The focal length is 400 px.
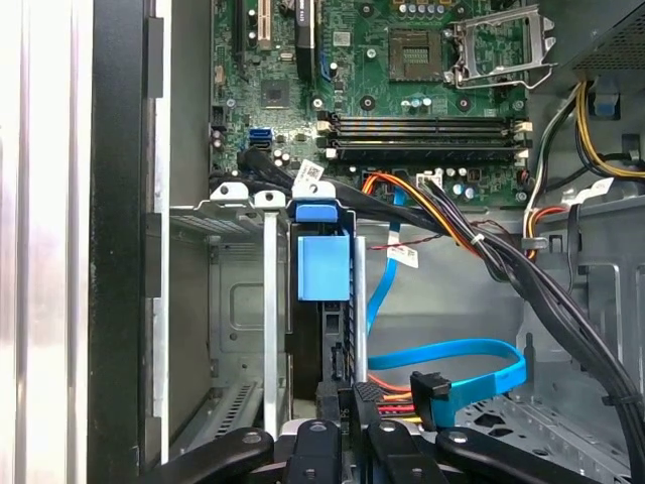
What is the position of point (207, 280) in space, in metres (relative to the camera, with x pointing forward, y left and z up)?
(0.307, 0.087, -0.025)

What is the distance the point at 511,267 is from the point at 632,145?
184 millimetres

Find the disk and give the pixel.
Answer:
(323, 304)

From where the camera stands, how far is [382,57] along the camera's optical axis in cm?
31.0

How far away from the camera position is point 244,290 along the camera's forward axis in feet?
1.032

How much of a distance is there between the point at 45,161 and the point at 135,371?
0.860 ft

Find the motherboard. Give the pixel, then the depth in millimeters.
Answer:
[403,82], 309 millimeters

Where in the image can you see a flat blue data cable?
(456, 348)

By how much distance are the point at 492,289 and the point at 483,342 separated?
0.150m

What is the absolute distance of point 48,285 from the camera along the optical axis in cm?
31.5

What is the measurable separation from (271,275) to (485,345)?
10.5cm

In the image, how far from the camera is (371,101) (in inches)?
12.08

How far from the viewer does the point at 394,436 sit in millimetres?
106

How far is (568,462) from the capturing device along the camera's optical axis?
0.207 m

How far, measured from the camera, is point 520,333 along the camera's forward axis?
263 millimetres

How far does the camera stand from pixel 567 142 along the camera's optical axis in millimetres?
318

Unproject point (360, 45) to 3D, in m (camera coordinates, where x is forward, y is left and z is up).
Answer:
(0.310, -0.031, 0.158)

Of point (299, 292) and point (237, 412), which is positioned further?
point (237, 412)

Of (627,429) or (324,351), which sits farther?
(627,429)

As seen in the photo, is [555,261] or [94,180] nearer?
[94,180]
